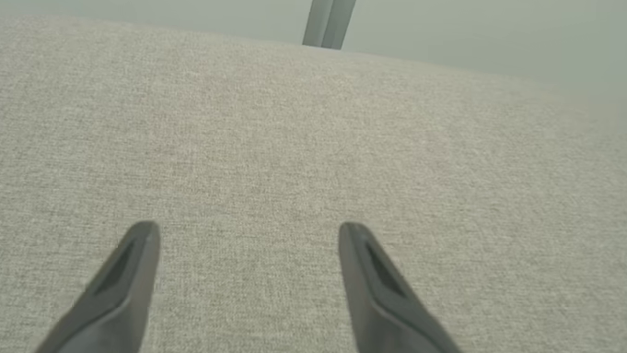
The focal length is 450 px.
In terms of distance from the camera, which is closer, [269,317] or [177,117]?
[269,317]

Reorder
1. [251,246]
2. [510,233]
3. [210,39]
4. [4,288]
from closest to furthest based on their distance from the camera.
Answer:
[4,288]
[251,246]
[510,233]
[210,39]

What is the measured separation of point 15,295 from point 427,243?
0.584 feet

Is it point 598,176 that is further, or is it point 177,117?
point 598,176

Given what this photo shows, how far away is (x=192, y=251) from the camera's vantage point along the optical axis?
0.180m

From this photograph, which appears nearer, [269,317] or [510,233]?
[269,317]

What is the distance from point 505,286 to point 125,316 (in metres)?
0.183

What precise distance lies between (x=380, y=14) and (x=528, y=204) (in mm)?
545

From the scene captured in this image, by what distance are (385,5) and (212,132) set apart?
0.568 m

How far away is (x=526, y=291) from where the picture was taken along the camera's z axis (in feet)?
0.701

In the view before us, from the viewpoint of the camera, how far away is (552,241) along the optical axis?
247 millimetres

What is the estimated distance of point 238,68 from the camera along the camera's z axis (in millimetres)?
326

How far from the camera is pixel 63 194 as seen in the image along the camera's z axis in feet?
0.607

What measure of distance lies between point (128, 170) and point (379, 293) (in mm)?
163

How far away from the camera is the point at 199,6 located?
0.666 metres

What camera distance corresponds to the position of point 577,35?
83.4 cm

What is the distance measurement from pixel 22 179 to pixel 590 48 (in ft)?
3.015

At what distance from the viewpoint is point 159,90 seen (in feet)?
0.892

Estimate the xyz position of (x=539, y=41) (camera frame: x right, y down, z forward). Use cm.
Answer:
(36.9, -22.2, 82.6)

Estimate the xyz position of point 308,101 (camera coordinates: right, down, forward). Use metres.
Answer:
(-0.004, -0.049, 0.304)

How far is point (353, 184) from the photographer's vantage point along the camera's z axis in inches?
9.52

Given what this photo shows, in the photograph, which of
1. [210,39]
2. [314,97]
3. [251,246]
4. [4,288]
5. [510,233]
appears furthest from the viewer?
[210,39]

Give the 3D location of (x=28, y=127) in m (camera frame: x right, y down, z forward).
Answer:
(-0.147, -0.026, 0.214)
